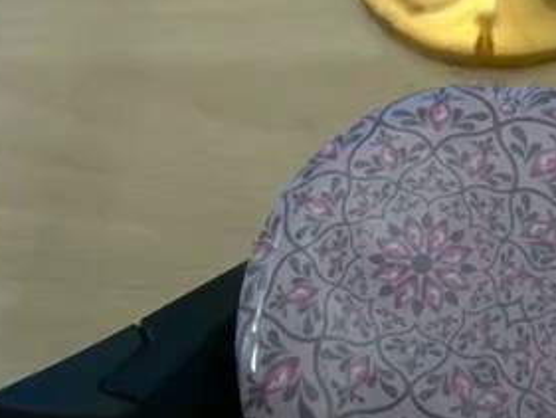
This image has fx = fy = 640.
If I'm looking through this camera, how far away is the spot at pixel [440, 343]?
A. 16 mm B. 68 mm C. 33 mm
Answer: B. 68 mm
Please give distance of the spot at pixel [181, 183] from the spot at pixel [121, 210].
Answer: 12 mm.
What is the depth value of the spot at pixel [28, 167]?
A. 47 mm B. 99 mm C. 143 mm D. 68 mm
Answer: C. 143 mm
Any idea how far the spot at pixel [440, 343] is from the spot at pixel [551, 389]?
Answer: 13 mm.
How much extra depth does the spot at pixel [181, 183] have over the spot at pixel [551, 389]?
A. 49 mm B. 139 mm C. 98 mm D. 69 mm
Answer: D. 69 mm
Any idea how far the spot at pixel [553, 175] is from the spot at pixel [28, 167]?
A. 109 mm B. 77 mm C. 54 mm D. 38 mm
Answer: A. 109 mm
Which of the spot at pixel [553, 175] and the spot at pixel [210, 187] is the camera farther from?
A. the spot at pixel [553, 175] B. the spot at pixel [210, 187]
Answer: B. the spot at pixel [210, 187]
